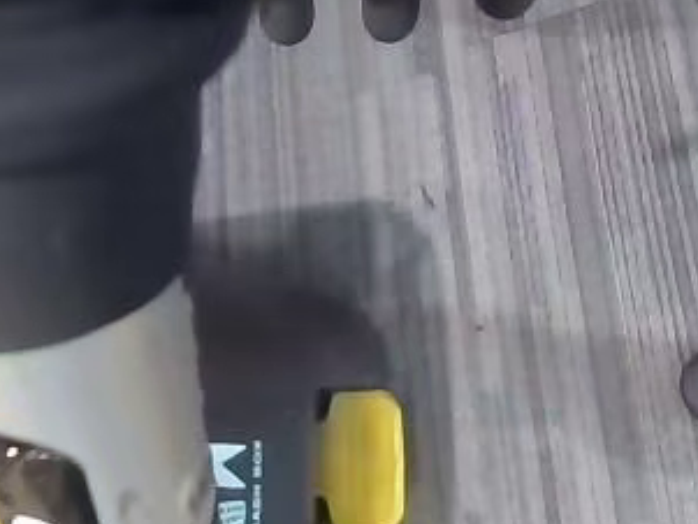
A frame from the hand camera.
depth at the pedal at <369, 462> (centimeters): 63.4
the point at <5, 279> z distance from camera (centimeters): 4.7
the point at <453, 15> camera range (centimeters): 69.3
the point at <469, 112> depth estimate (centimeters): 67.8
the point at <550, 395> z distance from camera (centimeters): 62.0
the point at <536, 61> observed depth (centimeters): 65.4
